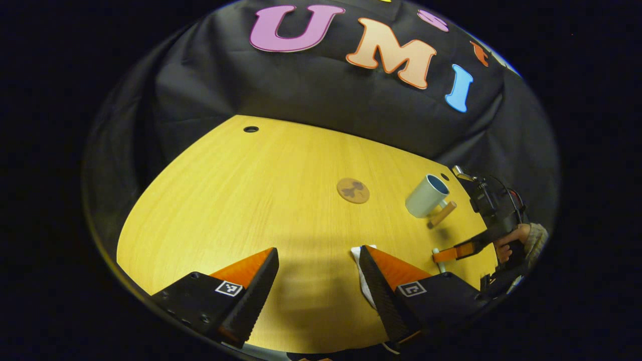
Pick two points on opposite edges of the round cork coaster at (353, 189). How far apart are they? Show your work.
True size ≈ 7.9 cm
Edges: (337, 183), (368, 198)
Apparent size = √((368 − 337)² + (198 − 183)²) = 34 px
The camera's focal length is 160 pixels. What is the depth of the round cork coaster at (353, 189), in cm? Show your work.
Distance = focal length × true size / apparent size = 160 × 7.9 / 34 = 37.2 cm
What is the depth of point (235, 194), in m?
0.268
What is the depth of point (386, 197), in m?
0.364
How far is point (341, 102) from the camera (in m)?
0.519
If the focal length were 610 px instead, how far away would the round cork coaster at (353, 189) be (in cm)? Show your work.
Distance = focal length × true size / apparent size = 610 × 7.9 / 34 = 141.7 cm
